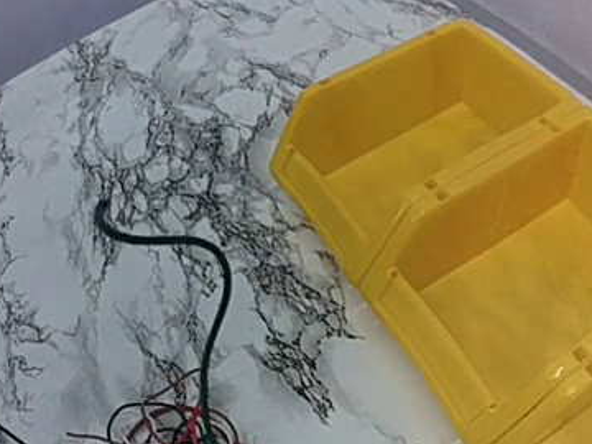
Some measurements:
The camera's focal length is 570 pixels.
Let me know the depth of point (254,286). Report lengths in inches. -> 15.0 in
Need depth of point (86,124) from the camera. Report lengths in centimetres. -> 52.9 cm
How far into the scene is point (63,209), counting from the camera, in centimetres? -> 46.2 cm
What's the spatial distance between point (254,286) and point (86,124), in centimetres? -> 27.1 cm
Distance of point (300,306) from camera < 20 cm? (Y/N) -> N
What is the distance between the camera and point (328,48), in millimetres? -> 523 mm
